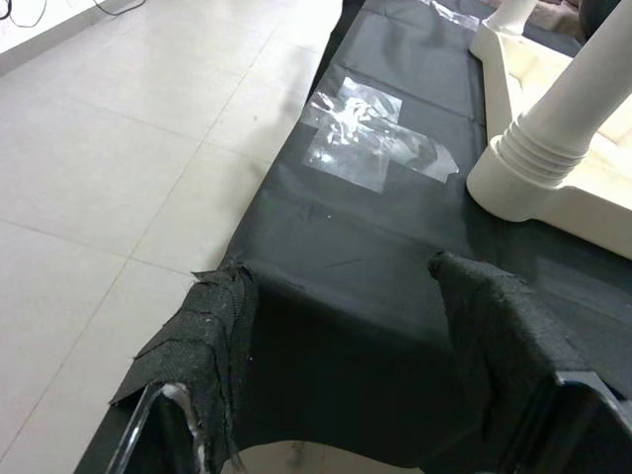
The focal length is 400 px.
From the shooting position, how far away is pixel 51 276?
2.739ft

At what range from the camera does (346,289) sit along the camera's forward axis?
7.79 inches

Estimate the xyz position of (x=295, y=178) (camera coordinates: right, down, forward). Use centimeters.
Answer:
(-1.5, -3.6, 24.3)

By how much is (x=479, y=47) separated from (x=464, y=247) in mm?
317

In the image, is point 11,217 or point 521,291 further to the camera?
point 11,217

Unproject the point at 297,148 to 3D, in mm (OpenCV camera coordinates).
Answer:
(-15, -58, 264)

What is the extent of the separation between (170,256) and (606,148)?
0.844 meters

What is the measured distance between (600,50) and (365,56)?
0.713 ft

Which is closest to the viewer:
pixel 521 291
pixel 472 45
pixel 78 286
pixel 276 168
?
pixel 521 291

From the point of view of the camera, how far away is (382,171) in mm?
274

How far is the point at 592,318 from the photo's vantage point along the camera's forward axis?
23.5cm

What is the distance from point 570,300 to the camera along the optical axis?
0.240 meters

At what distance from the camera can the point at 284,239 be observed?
0.688ft

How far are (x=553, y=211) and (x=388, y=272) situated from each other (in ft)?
0.458

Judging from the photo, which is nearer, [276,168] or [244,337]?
[244,337]

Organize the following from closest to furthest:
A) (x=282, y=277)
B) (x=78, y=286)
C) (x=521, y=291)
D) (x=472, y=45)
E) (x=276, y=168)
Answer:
(x=521, y=291)
(x=282, y=277)
(x=276, y=168)
(x=472, y=45)
(x=78, y=286)

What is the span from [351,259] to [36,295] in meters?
0.847

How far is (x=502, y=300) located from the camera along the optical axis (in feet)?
0.239

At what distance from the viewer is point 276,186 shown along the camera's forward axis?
0.235 meters

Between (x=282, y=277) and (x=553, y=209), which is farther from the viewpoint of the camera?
(x=553, y=209)

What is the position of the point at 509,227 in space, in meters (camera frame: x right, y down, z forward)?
(0.129, -0.007, 0.272)

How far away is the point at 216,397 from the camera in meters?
0.069

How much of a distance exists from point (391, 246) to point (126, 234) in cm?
86.1
